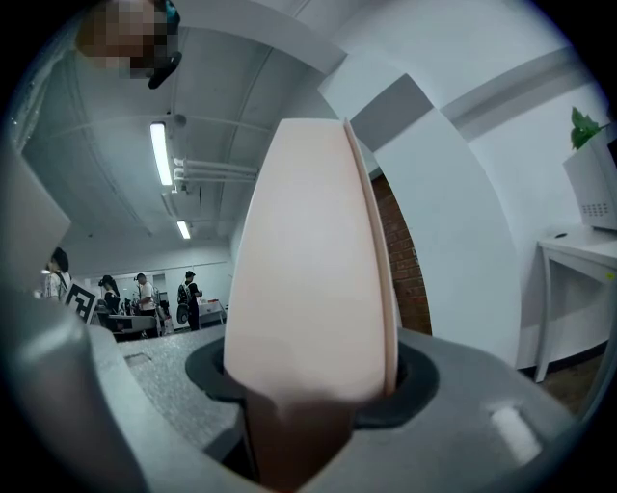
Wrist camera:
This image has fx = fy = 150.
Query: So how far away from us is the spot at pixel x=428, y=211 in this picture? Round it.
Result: About 0.54 m
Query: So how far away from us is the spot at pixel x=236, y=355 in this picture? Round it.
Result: About 0.06 m
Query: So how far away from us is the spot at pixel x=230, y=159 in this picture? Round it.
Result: About 2.18 m
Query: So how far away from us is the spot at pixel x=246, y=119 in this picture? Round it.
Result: About 1.60 m
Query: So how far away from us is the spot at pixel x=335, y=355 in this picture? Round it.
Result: About 0.06 m
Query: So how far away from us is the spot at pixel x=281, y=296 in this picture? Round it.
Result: About 0.07 m
